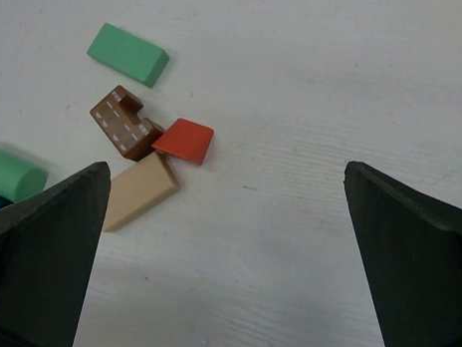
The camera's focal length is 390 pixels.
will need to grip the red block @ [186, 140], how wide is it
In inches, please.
1.3 in
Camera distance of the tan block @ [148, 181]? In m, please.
0.266 m
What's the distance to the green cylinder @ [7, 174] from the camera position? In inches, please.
10.5 in
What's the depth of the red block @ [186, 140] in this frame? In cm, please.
26.5 cm
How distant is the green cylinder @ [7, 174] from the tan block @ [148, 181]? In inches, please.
3.9 in
